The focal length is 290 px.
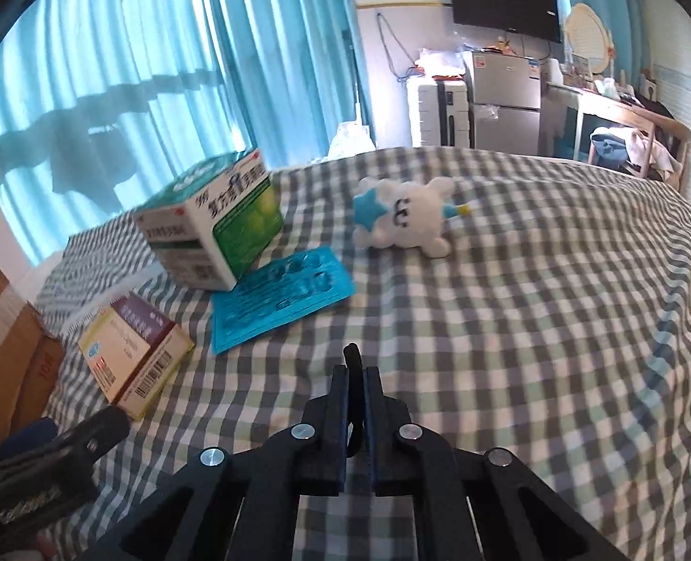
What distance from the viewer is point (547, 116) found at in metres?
1.29

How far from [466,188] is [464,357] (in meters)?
0.15

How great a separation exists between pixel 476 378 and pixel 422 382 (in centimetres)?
2.7

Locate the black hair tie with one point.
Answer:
[353, 355]

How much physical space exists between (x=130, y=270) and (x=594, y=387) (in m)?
0.42

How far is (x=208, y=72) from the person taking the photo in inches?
53.46

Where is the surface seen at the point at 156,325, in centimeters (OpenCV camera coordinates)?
(-12.8, 2.8, 16.5)

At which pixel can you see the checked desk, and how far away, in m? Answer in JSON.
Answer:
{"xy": [521, 341], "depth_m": 0.135}

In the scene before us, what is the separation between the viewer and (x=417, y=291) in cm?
17.0

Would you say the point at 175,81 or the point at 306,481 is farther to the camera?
the point at 175,81

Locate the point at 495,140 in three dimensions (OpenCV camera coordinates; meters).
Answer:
(0.777, -0.752, 1.264)

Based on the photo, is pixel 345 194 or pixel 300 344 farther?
pixel 345 194

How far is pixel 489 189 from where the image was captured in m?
0.21

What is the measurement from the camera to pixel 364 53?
1.37 m

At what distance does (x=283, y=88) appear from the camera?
160.3cm

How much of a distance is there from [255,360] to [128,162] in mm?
1236

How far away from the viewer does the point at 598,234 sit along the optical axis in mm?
167

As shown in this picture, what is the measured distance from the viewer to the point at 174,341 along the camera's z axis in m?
0.17

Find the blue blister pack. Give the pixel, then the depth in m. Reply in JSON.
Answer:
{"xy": [279, 296], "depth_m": 0.184}

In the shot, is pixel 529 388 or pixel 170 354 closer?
pixel 529 388
